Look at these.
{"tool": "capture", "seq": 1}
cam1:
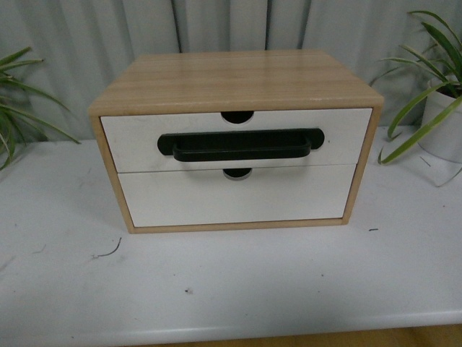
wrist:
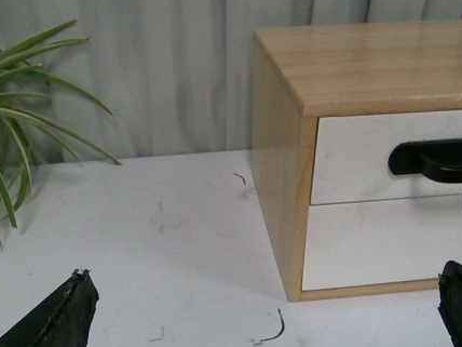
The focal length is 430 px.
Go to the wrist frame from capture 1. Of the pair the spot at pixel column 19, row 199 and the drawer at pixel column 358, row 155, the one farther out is the spot at pixel column 19, row 199.
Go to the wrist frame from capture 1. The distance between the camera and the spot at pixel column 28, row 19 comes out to 0.554 meters.
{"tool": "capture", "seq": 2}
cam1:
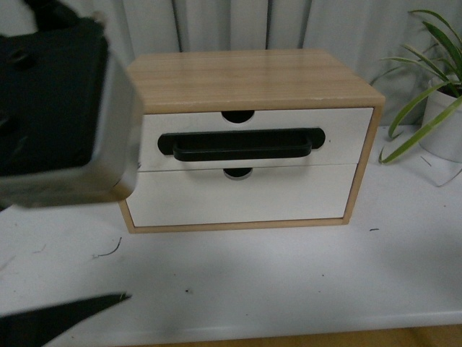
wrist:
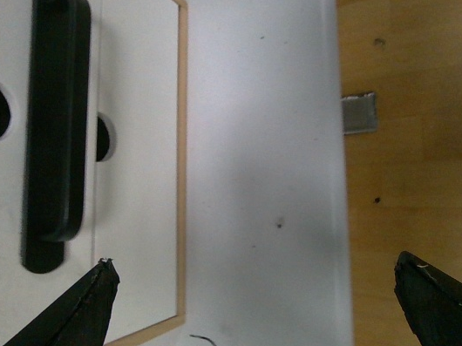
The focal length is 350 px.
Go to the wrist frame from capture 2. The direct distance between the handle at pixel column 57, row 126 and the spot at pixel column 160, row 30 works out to 0.183 meters.
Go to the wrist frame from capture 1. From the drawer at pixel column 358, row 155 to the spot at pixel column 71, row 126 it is 0.441 meters.
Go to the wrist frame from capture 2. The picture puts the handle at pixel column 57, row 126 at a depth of 0.213 meters.
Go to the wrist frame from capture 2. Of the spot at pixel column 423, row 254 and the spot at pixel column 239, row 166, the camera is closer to the spot at pixel column 239, row 166.
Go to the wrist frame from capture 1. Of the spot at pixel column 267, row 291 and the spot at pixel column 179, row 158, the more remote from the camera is the spot at pixel column 179, row 158.
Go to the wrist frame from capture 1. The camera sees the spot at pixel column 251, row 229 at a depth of 0.536 meters.
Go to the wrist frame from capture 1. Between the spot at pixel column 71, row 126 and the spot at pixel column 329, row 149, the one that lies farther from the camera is the spot at pixel column 71, row 126.
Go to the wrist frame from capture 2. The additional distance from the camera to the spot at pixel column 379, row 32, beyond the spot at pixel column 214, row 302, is 0.703 meters.
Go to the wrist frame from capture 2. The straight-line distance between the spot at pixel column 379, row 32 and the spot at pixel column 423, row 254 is 0.642 meters.
